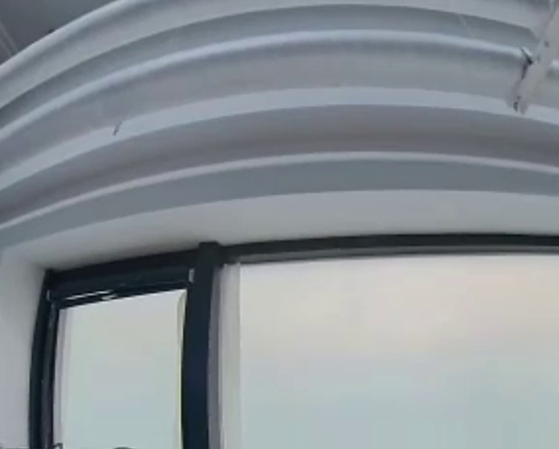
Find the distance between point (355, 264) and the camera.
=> 1141 millimeters
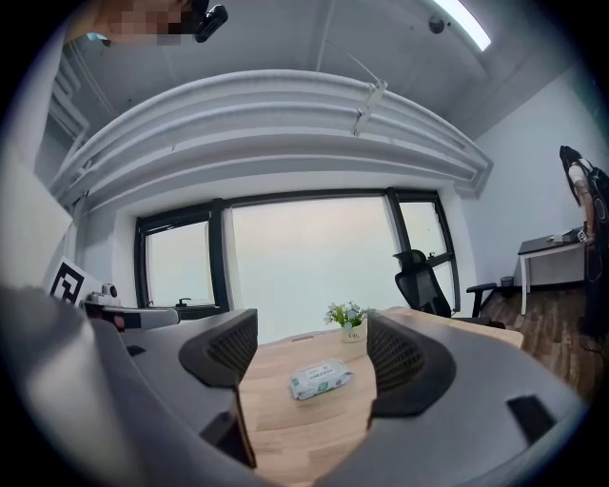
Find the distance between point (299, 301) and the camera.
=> 1112 millimeters
